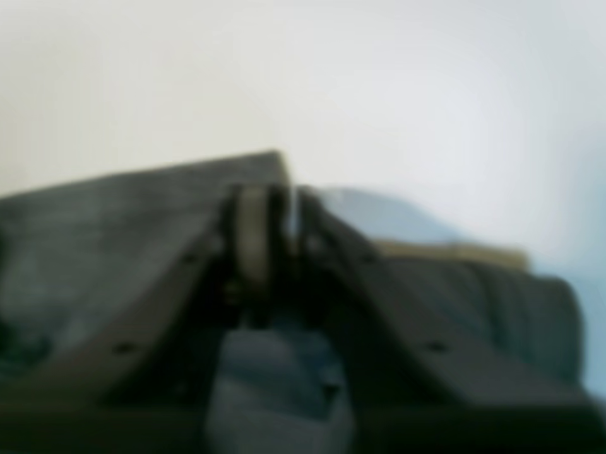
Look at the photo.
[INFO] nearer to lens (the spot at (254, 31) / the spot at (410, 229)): spot at (254, 31)
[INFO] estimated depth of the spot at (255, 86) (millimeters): 116
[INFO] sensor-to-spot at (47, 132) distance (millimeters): 117
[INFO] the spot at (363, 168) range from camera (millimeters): 137
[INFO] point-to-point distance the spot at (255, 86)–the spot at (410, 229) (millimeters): 88
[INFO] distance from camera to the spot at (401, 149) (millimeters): 134
